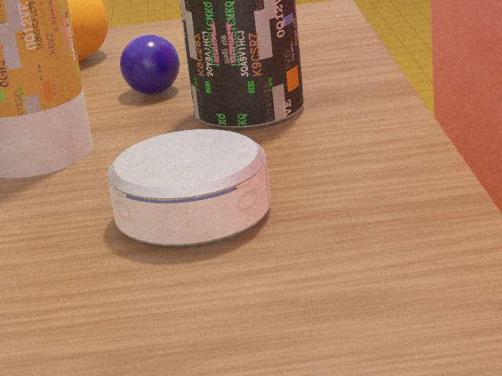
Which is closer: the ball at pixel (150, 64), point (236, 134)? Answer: Point (236, 134)
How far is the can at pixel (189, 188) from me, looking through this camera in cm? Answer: About 53.2 centimetres
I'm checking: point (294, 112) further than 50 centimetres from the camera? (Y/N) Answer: Y
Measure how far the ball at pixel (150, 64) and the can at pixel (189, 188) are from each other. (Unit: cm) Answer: About 23.3 centimetres
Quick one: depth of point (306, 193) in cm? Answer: About 59.3 centimetres
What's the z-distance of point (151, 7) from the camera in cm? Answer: About 358.5 centimetres
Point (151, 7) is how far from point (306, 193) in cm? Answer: About 307.5 centimetres
